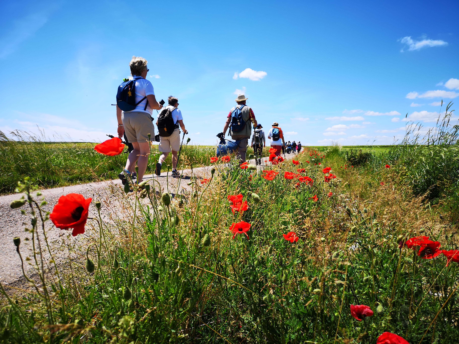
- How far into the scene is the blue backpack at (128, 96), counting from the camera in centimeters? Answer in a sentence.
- The distance from the camera to the blue backpack at (128, 96) is 392cm.
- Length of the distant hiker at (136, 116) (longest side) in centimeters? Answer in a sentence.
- The actual length of the distant hiker at (136, 116) is close to 175cm.
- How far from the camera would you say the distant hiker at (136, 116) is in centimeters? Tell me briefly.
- The scene depth at the distant hiker at (136, 116) is 396cm.
